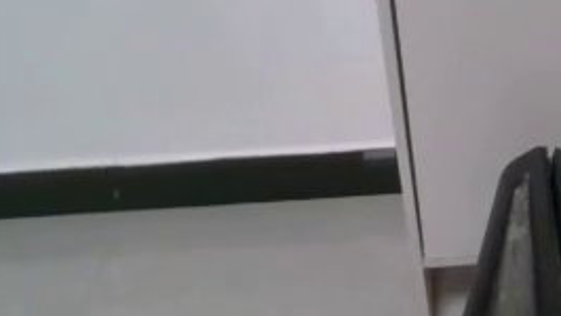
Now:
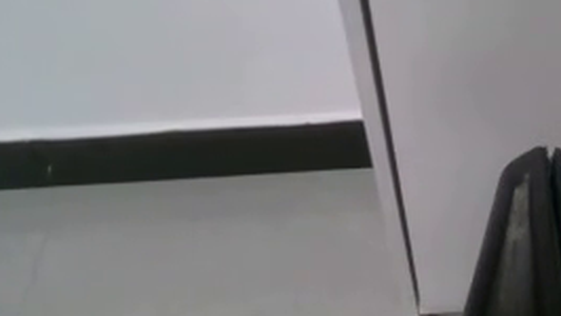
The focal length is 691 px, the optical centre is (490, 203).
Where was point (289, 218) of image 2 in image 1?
[318, 230]
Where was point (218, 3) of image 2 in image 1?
[272, 49]
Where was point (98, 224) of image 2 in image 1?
[156, 238]
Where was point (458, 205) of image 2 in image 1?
[463, 155]
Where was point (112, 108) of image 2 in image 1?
[178, 139]
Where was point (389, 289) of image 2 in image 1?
[401, 283]
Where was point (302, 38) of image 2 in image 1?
[335, 78]
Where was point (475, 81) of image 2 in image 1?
[474, 49]
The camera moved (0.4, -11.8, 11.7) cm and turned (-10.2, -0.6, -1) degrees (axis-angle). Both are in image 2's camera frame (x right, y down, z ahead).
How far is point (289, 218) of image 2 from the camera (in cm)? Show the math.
Match in image 1: (318, 230)
Lens distortion: small
With the camera's turn undone = (318, 230) rotated by (10.2, 0.6, 1) degrees = (325, 103)
Shift in y = 103 − 218 = -115 px
Pixels from centre = 103 − 203 = -100 px
Depth = (focal length × move down − pixels from centre × move ahead) / shift = (691 × (-11.8) − (-100) × 11.7) / (-115) = (-8153.8 − (-1170)) / (-115) = -6983.8 / (-115) = 60.7 cm
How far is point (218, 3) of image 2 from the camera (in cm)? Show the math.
Match in image 1: (272, 49)
Lens distortion: small
With the camera's turn undone = (272, 49) rotated by (10.2, 0.6, 1) degrees = (271, -90)
Shift in y = -90 − 3 = -93 px
Pixels from centre = -90 − 203 = -293 px
Depth = (focal length × move down − pixels from centre × move ahead) / shift = (691 × (-11.8) − (-293) × 11.7) / (-93) = (-8153.8 − (-3428.1)) / (-93) = -4725.7 / (-93) = 50.8 cm
